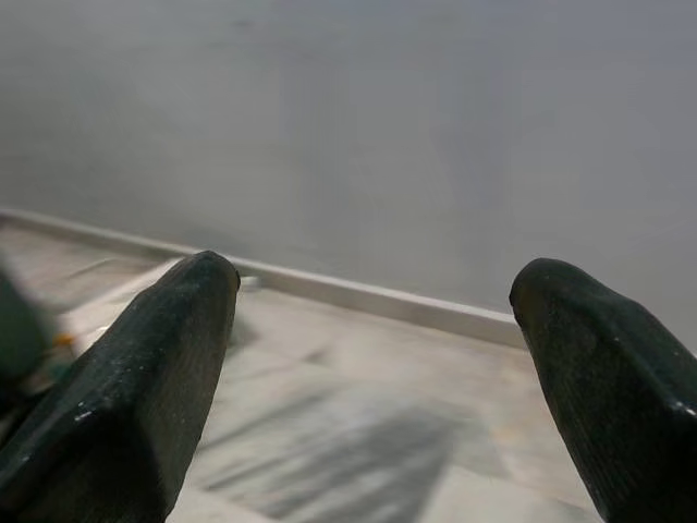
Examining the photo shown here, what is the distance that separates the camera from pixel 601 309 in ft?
0.232

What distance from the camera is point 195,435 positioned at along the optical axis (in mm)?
76

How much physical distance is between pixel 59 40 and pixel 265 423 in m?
0.864

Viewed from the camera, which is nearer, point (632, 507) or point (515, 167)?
point (632, 507)

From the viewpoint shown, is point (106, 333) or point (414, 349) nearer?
point (106, 333)

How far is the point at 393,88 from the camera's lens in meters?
0.755

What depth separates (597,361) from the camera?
68mm

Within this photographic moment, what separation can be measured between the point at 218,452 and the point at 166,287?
88.5 centimetres

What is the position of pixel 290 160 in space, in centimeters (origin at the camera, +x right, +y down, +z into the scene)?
(-10.8, -18.6, 85.4)

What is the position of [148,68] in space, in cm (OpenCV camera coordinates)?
(-37.7, -36.1, 83.9)

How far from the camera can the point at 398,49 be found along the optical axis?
0.744 metres

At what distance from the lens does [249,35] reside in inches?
30.13

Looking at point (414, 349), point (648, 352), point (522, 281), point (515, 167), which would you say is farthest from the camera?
point (414, 349)

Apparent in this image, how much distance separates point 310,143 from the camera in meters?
0.821

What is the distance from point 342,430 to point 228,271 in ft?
2.697

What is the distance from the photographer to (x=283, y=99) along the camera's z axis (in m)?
0.797

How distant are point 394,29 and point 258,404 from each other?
759 mm

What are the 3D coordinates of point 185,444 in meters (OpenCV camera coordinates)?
(-0.026, 0.031, 0.072)

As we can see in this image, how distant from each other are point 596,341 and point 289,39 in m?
0.805

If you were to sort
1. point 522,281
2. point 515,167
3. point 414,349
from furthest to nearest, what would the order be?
1. point 414,349
2. point 515,167
3. point 522,281

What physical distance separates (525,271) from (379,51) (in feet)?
2.427

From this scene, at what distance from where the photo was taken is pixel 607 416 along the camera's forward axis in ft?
0.217
